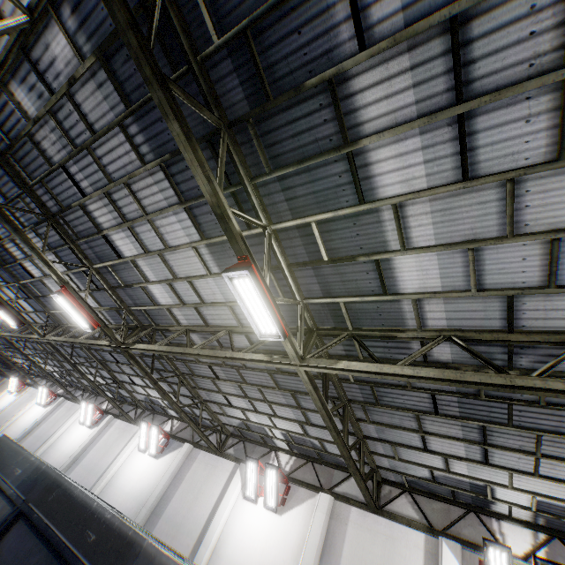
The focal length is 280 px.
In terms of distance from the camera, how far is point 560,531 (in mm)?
7828

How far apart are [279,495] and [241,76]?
536 inches

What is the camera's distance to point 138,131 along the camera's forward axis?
5668 mm

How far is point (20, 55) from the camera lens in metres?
5.73

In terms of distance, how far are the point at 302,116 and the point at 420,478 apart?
11038 mm

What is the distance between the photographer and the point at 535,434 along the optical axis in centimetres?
612

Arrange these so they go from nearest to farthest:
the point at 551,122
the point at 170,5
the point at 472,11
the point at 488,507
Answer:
1. the point at 472,11
2. the point at 551,122
3. the point at 170,5
4. the point at 488,507

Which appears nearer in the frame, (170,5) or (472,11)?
(472,11)

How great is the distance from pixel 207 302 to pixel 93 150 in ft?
15.1

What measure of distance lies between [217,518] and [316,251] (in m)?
12.0

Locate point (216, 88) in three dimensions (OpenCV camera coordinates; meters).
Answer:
(-1.06, -3.11, 4.54)

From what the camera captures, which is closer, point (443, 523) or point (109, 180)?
point (109, 180)

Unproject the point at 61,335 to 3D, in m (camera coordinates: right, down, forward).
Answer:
(-10.82, 2.61, 13.83)

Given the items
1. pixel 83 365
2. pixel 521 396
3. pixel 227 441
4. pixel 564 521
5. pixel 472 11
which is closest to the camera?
pixel 472 11

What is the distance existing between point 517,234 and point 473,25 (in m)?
2.63

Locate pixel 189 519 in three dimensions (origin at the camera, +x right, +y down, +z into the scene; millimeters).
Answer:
(-3915, 9964, 11875)

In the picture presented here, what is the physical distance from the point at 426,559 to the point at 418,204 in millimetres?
10448

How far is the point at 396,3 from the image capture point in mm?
3168

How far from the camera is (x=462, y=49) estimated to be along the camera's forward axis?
317 centimetres

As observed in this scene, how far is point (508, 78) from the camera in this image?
3152mm

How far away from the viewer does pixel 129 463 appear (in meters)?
15.5

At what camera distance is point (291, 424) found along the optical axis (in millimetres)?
10938

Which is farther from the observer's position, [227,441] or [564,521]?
[227,441]
